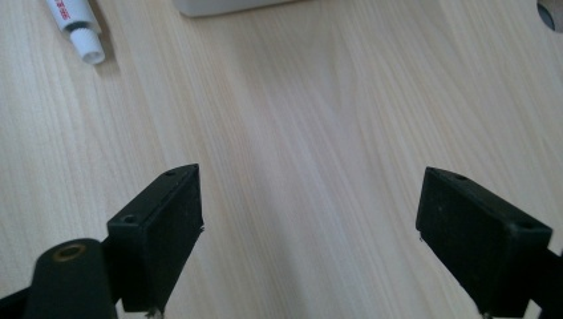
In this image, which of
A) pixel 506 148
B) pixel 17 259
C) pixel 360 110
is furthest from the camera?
pixel 506 148

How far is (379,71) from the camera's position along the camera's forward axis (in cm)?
24.1

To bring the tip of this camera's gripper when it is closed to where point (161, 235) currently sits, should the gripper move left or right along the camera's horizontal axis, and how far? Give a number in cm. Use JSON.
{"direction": "left", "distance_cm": 3.8}

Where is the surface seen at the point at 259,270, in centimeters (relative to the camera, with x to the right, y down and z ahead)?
(-1.4, 7.5, 19.6)

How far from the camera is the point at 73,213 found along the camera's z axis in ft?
0.575

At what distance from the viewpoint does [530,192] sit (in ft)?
0.855

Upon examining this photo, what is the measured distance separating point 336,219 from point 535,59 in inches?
10.55

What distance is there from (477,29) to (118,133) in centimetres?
32.5

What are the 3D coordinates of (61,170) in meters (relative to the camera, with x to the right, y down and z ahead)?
(-0.135, 0.006, 0.177)

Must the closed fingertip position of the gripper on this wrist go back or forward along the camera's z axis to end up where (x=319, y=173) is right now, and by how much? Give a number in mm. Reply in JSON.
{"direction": "forward", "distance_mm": 104}

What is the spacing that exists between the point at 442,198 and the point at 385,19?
216mm

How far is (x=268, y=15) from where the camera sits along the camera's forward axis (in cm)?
22.4

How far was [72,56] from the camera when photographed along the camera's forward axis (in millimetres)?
188

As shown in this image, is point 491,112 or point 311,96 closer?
point 311,96

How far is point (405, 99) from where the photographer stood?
24.3 cm

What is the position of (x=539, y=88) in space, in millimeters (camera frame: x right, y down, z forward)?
(255, -71, 281)

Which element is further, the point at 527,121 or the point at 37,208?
the point at 527,121

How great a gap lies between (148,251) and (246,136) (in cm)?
14.8

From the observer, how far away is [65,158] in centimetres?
17.9

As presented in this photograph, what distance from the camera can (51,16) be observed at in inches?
7.42

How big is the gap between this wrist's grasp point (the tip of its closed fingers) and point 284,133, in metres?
0.106

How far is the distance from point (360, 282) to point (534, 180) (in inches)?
7.74

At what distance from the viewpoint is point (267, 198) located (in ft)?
0.671

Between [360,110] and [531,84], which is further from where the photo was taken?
[531,84]

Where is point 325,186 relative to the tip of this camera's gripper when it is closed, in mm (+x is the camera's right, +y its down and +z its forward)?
(25, 11, 104)

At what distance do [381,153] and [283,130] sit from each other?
0.270 ft

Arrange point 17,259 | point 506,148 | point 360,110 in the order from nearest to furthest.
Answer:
1. point 17,259
2. point 360,110
3. point 506,148
